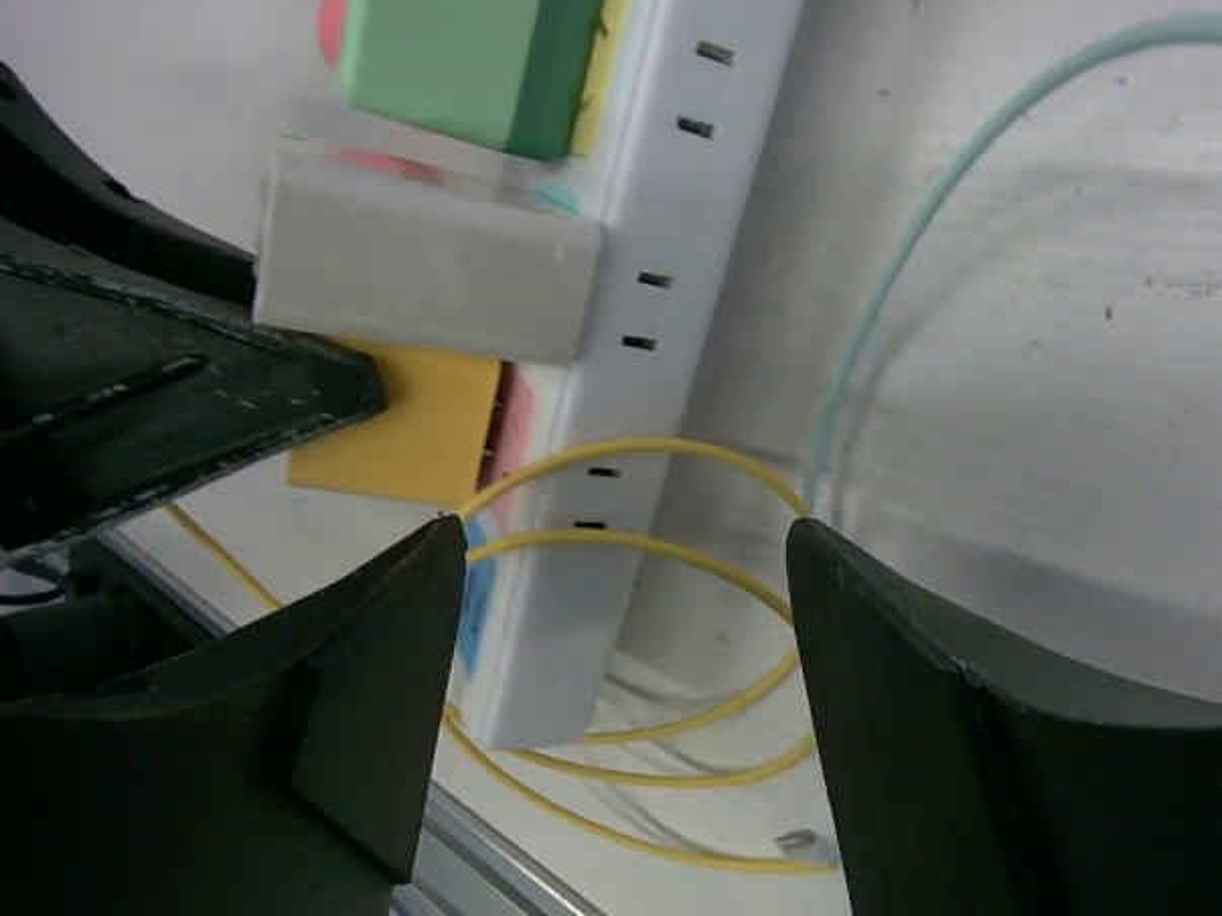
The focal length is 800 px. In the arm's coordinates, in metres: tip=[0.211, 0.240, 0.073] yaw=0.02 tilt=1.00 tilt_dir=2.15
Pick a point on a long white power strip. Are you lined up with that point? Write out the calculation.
Long white power strip: pixel (712, 13)
Where the gripper would land if lowered straight down: (786, 499)
Error right in the image ~ 0.012 m (measured parallel to the ground, though from here the point appears left of the landing spot)
Error up in the image ~ 0.096 m
Image right, in the arm's axes = (cos(yaw), sin(yaw)) = (cos(0.02), sin(0.02)) = (1.000, 0.020)
Image up, in the arm's axes = (-sin(yaw), cos(yaw)) = (-0.020, 1.000)
Move = error right * image right + error up * image up = 0.012 * (1.000, 0.020) + 0.096 * (-0.020, 1.000) = (0.010, 0.096) m
New position = tip + move = (0.211, 0.240) + (0.010, 0.096) = (0.221, 0.336) m
Length of the move = sqrt(0.010**2 + 0.096**2) = 0.097 m
Lined up (within 0.02 m)? 0.097 >= 0.02, so no
